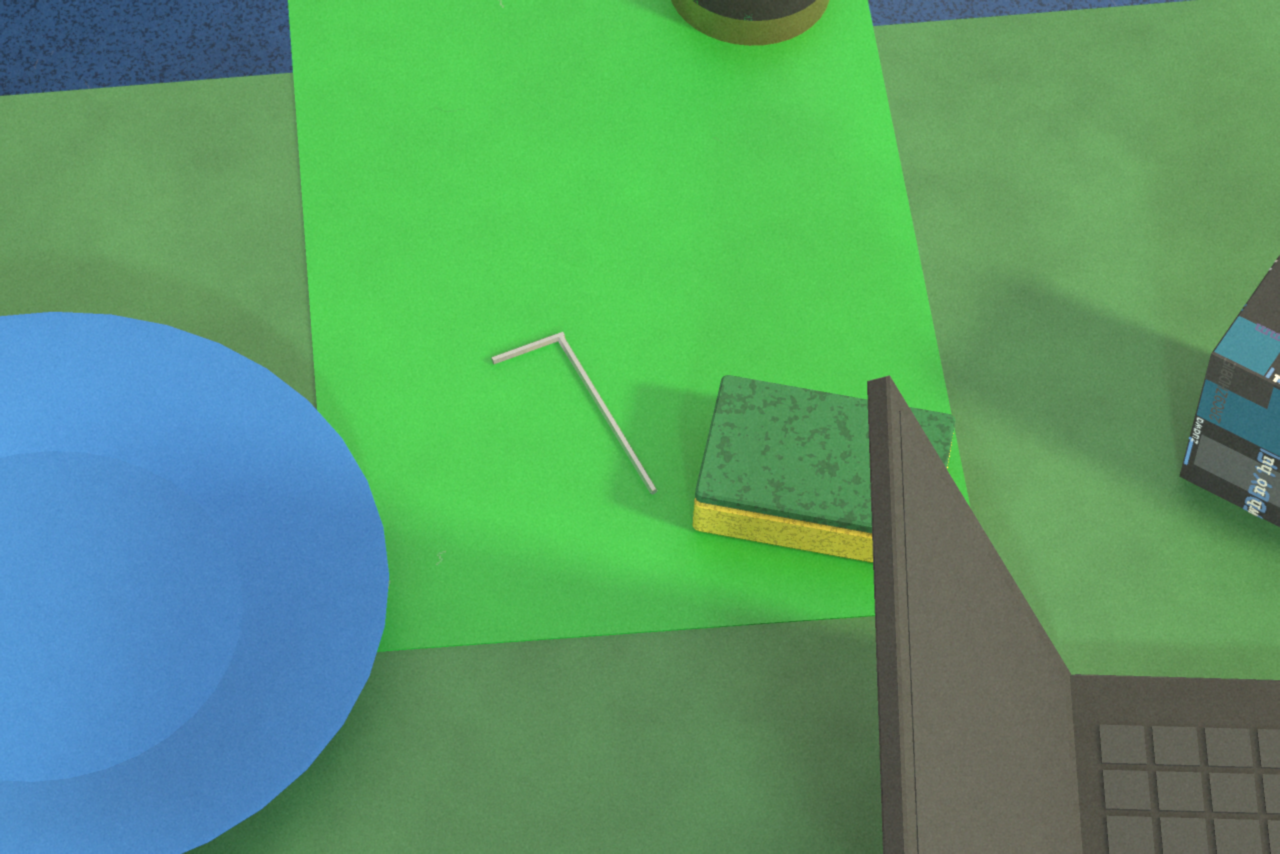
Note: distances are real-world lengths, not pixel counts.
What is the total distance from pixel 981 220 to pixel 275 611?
13.32 inches

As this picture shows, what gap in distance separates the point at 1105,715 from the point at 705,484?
0.557 ft

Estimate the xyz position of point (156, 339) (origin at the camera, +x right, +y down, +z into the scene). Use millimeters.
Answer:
(-184, -33, 1388)

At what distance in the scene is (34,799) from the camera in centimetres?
127.8

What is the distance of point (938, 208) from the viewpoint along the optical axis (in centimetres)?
146.8

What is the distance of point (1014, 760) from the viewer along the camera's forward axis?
1214 millimetres

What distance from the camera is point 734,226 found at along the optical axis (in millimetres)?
1458

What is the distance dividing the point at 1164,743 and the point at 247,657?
13.06 inches

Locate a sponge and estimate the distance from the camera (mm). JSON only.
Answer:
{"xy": [794, 467], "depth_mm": 1355}

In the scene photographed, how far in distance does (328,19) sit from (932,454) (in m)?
0.423

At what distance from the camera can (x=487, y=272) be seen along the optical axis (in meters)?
1.439

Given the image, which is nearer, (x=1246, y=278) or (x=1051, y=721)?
(x=1051, y=721)

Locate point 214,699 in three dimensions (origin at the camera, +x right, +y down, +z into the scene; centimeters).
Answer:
(-15.3, 9.8, 130.9)

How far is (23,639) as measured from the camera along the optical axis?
1.322 meters

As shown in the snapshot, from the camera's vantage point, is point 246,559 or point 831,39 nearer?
point 246,559

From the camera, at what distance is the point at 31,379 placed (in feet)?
4.537

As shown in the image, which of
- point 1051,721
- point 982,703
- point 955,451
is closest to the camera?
point 982,703

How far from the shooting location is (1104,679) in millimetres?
1319
